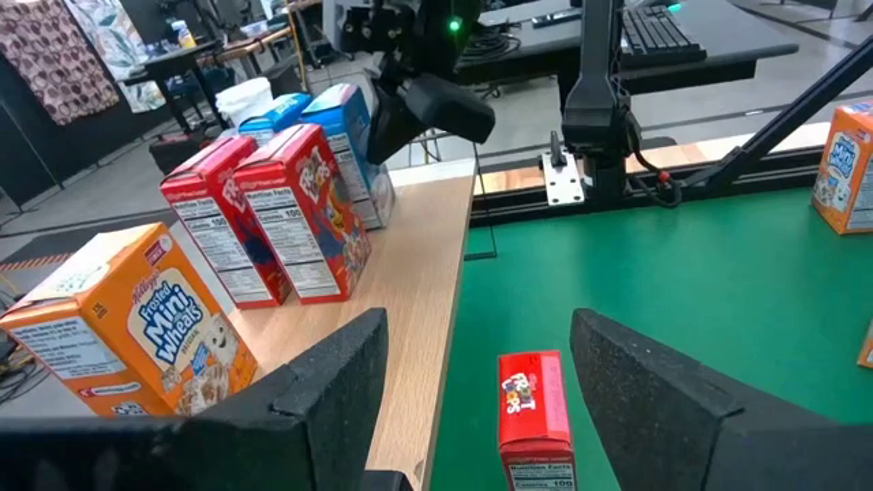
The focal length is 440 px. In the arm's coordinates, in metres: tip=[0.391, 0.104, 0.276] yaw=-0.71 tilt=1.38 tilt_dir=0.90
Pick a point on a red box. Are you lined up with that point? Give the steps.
Red box: at (198, 188)
Where the gripper would land if lowered vertically: below the picture
Gap right in the picture ≈ -0.184 m
Gap up in the picture ≈ 0.198 m
Picture right, in the arm's axes = (cos(yaw), sin(yaw)) = (cos(-0.71), sin(-0.71)) = (0.758, -0.652)
Picture up, in the arm's axes = (-sin(yaw), cos(yaw)) = (0.652, 0.758)
Move = gap right × picture right + gap up × picture up = -0.184 × (0.758, -0.652) + 0.198 × (0.652, 0.758) = (-0.010, 0.270) m
Goal = tip + move = (0.391, 0.104) + (-0.010, 0.270) = (0.381, 0.374) m
Length of the move = √((-0.010)² + 0.270²) = 0.270 m
Lined up (within 0.02 m)? 0.270 ≥ 0.02, so no
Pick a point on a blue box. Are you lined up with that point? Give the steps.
Blue box: at (337, 111)
Where the gripper would land if lowered vertically: below the picture
Gap right in the picture ≈ -0.096 m
Gap up in the picture ≈ 0.288 m
Picture right, in the arm's axes = (cos(yaw), sin(yaw)) = (cos(-0.71), sin(-0.71)) = (0.758, -0.652)
Picture up, in the arm's axes = (-sin(yaw), cos(yaw)) = (0.652, 0.758)
Move = gap right × picture right + gap up × picture up = -0.096 × (0.758, -0.652) + 0.288 × (0.652, 0.758) = (0.115, 0.281) m
Goal = tip + move = (0.391, 0.104) + (0.115, 0.281) = (0.506, 0.385) m
Length of the move = √(0.115² + 0.281²) = 0.304 m
Lined up (within 0.02 m)? 0.304 ≥ 0.02, so no
